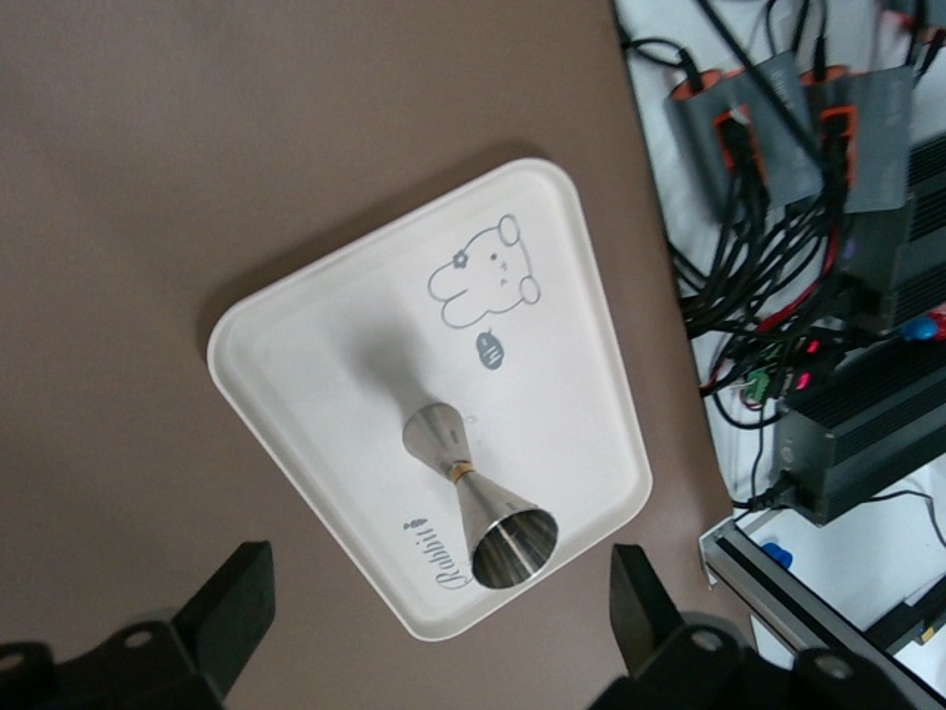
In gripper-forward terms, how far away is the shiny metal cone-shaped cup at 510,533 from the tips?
104 millimeters more.
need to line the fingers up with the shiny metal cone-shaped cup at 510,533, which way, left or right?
Right, I think.
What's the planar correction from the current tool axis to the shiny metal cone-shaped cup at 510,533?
You'd move 26 millimeters right and 28 millimeters down.
